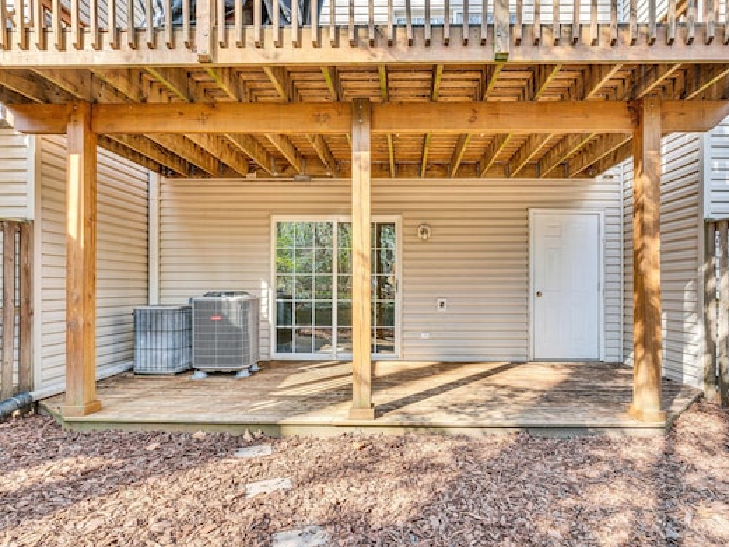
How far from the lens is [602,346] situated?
227 inches

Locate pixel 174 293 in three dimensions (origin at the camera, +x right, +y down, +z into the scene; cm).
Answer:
(-251, 26, 619)

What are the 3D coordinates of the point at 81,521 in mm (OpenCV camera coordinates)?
(-1432, 1261, 2373)

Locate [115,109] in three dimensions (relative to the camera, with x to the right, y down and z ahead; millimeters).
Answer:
(-1946, -1282, 3721)

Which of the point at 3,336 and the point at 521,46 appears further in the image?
the point at 3,336

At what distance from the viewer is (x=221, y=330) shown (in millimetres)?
5020

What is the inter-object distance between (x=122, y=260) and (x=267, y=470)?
3795mm

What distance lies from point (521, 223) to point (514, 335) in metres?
1.47

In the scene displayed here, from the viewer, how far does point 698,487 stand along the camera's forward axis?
2574 mm

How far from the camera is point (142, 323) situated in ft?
17.1

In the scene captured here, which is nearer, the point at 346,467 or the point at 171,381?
the point at 346,467

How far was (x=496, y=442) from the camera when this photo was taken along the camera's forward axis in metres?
3.25

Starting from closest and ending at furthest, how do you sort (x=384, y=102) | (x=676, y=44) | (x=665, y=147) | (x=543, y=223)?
(x=676, y=44) → (x=384, y=102) → (x=665, y=147) → (x=543, y=223)

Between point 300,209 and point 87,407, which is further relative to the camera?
point 300,209

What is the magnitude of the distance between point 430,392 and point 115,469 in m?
2.57

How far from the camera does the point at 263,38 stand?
293 cm

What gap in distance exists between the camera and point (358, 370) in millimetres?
3480

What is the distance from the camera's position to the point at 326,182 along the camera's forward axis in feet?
19.9

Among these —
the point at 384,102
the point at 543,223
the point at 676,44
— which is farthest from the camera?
the point at 543,223

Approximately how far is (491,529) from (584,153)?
13.9ft

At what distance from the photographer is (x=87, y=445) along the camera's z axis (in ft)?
11.0

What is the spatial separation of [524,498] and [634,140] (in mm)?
2792

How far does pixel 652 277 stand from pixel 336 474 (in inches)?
106
